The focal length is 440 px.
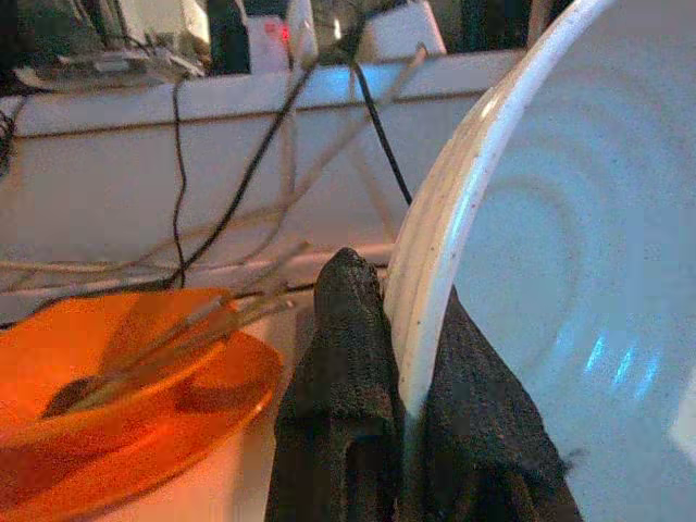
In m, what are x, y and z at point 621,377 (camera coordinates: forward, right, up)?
(0.160, 0.100, -0.042)

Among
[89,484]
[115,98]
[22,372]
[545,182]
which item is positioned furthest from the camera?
[115,98]

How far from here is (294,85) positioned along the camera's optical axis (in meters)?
0.42

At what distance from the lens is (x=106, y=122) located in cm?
42.1

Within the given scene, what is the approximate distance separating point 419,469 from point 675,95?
0.12 m

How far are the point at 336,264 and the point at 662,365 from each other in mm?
138

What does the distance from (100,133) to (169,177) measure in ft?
0.25

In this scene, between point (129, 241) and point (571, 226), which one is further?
point (129, 241)

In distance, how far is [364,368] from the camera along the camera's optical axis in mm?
62

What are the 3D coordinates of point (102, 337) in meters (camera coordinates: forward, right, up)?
(0.358, -0.202, -0.061)

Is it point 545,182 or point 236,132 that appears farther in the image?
point 236,132

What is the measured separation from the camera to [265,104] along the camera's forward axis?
429mm

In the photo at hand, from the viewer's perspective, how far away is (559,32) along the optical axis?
0.06 m

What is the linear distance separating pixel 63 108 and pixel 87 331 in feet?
0.71

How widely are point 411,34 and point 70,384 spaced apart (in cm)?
41.0

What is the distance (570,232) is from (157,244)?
428 millimetres

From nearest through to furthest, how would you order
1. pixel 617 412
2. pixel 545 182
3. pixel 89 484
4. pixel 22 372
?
pixel 545 182 < pixel 617 412 < pixel 89 484 < pixel 22 372

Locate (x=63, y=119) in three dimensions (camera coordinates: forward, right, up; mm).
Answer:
(416, -272, 137)

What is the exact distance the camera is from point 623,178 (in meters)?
0.14

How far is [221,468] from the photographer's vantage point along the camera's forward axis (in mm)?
266

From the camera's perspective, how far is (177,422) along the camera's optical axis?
30.0 centimetres

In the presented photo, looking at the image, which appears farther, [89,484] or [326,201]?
[326,201]

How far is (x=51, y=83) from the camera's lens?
14.99 inches
